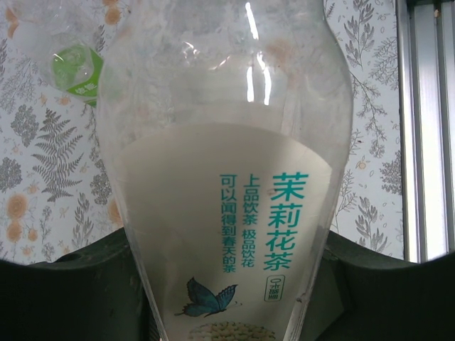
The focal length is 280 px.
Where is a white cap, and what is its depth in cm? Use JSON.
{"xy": [30, 38], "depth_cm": 31.4}
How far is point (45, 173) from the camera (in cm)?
45.3
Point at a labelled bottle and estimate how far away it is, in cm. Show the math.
Pixel: (70, 65)
Edges: (48, 82), (72, 35)
Size in pixels = √((72 - 48)² + (82 - 35)²) = 53 px
True size ≈ 6.3 cm
Distance from the camera = focal length × true size / size in pixels = 280 × 6.3 / 53 = 33.3 cm
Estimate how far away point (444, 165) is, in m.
0.33
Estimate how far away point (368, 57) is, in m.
0.36
